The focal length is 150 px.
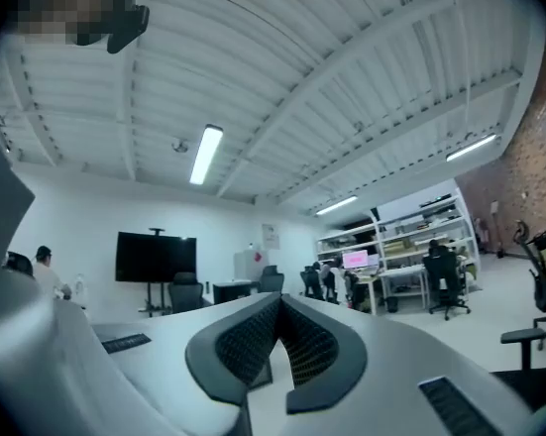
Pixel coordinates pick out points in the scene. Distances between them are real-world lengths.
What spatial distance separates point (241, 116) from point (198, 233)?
3089 mm

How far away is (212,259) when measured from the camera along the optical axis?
3903 millimetres

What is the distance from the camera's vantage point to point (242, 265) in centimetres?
368.2

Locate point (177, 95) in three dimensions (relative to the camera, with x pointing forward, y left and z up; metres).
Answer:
(1.734, 1.482, 1.903)

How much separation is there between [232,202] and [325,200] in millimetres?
3951

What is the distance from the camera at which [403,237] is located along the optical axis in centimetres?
411.2

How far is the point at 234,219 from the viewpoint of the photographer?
4.758 m

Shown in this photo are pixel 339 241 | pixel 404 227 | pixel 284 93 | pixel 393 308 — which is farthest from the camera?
pixel 339 241

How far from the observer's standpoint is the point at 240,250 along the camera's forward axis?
452.2 cm

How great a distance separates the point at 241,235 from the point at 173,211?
6.908 feet

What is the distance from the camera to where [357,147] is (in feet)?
10.773

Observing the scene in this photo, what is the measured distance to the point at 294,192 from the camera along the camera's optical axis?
5077mm

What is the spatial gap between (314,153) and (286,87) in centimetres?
184.3

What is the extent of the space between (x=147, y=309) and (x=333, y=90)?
16.258 feet

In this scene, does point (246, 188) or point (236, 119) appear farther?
point (246, 188)

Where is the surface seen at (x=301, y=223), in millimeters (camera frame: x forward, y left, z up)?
(6590, -1277, -244)

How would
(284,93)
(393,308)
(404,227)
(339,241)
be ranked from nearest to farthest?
(284,93) < (393,308) < (404,227) < (339,241)

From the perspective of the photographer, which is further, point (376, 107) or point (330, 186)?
point (330, 186)

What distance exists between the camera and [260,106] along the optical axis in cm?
219.6

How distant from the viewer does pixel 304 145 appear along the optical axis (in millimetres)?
3217

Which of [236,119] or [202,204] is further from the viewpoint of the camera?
[202,204]

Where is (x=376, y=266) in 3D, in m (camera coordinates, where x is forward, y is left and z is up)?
(3.929, -3.157, -1.471)

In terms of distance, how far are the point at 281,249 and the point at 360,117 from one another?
4603mm
